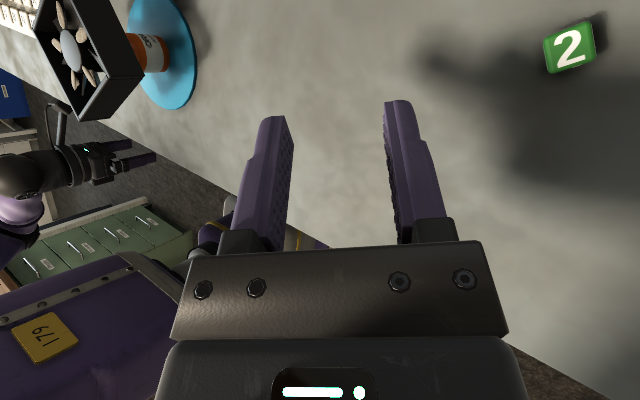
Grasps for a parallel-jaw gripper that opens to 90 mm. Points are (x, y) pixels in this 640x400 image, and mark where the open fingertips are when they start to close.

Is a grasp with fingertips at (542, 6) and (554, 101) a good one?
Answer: Yes

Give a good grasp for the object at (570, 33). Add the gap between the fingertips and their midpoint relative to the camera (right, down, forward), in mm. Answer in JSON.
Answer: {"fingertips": [[516, 68], [628, 27]], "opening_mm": 39, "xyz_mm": [110, -67, 138]}

